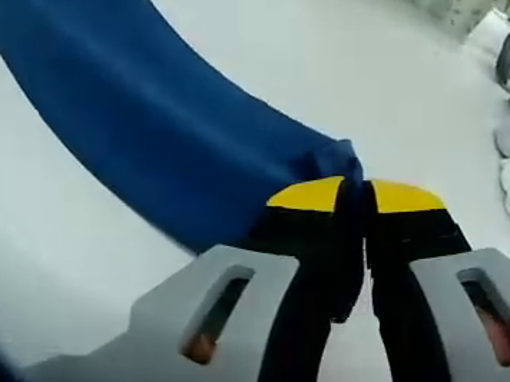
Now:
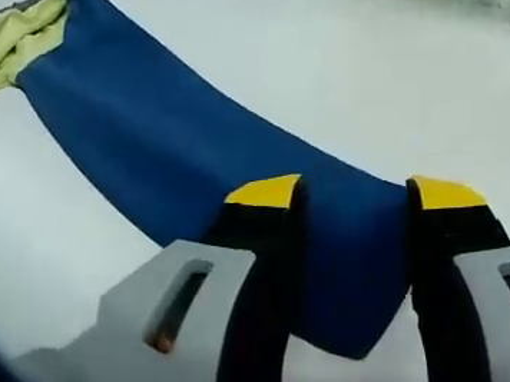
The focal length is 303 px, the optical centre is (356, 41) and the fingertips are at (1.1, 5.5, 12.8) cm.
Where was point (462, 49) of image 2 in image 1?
[413, 54]
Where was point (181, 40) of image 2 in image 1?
out of view
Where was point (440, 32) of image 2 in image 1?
[395, 32]
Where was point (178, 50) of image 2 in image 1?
out of view
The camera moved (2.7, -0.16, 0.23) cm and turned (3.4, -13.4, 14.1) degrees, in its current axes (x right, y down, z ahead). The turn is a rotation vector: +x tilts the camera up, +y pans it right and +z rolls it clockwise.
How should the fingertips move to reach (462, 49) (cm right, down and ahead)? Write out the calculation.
Match in image 1: (413, 54)
Lens distortion: too large to triangulate
Depth ~ 30.3 cm
Right of the camera ~ 11.0 cm
Down from the camera ~ 0.8 cm
From the fingertips = (right, down, depth) - fingertips = (11.0, 0.8, 30.3) - (1.1, 5.5, 12.8) = (9.9, -4.7, 17.5) cm
Between the fingers? no
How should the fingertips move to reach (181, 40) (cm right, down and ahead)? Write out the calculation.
Match in image 1: out of view, so can't triangulate
Depth ~ 24.1 cm
Right of the camera ~ -15.8 cm
Down from the camera ~ -0.1 cm
From the fingertips = (right, down, depth) - fingertips = (-15.8, -0.1, 24.1) - (1.1, 5.5, 12.8) = (-16.9, -5.6, 11.3) cm
Between the fingers? no
